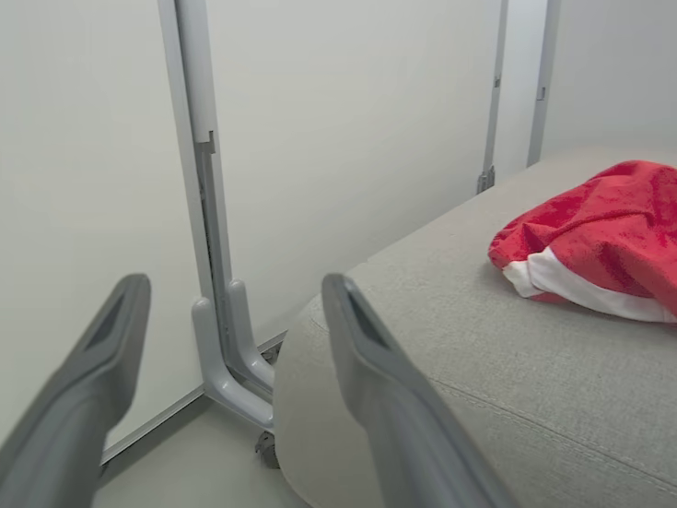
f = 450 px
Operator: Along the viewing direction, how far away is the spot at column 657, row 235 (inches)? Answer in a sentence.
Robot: From the lens, the spot at column 657, row 235 is about 15.8 inches away.
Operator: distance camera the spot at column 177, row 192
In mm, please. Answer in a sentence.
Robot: The spot at column 177, row 192 appears at a camera distance of 628 millimetres.
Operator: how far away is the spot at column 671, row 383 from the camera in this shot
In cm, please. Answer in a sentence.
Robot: The spot at column 671, row 383 appears at a camera distance of 35.4 centimetres.
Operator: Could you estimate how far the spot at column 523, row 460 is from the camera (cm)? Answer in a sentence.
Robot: The range from the camera to the spot at column 523, row 460 is 34.5 centimetres.
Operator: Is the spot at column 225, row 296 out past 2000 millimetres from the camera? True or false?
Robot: false
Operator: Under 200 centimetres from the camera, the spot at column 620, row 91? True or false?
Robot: true
